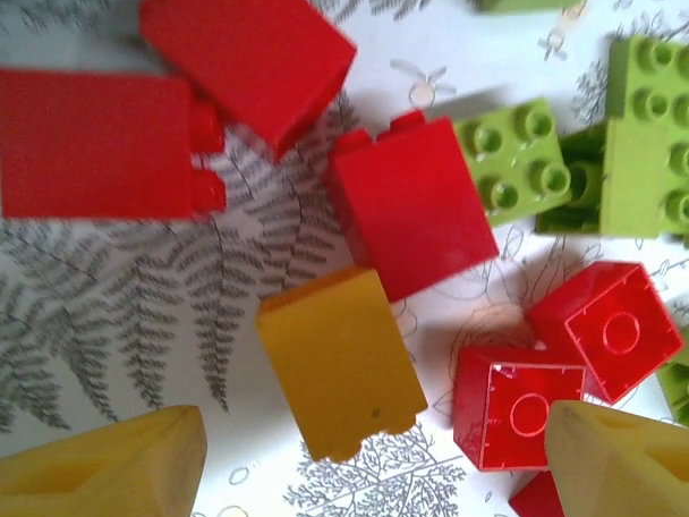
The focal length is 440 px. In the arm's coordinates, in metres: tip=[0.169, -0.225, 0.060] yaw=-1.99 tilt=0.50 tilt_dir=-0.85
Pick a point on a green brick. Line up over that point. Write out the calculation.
Green brick: pixel (510, 146)
Where the gripper would land: (362, 404)
Error right in the image ≈ 0.046 m
Error up in the image ≈ 0.066 m
Image right, in the arm's axes = (cos(yaw), sin(yaw)) = (cos(-1.99), sin(-1.99)) = (-0.407, -0.913)
Image up, in the arm's axes = (-sin(yaw), cos(yaw)) = (0.913, -0.407)
Move = error right · image right + error up · image up = 0.046 · (-0.407, -0.913) + 0.066 · (0.913, -0.407) = (0.042, -0.069) m
Goal = tip + move = (0.169, -0.225) + (0.042, -0.069) = (0.211, -0.294) m
Distance to move = √(0.042² + (-0.069)²) = 0.081 m
Lined up to begin with (within 0.02 m)? 0.081 ≥ 0.02, so no
